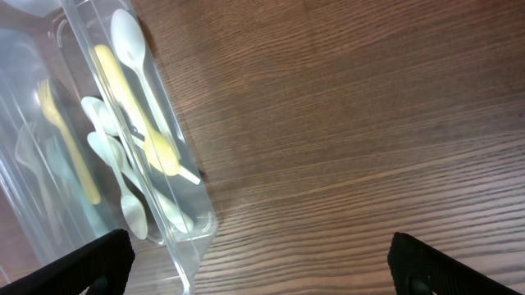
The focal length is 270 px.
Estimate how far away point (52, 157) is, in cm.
33.6
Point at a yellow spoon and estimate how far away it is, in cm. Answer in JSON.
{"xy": [156, 142], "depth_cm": 28.5}
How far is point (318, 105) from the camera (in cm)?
25.8
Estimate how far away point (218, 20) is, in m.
0.260
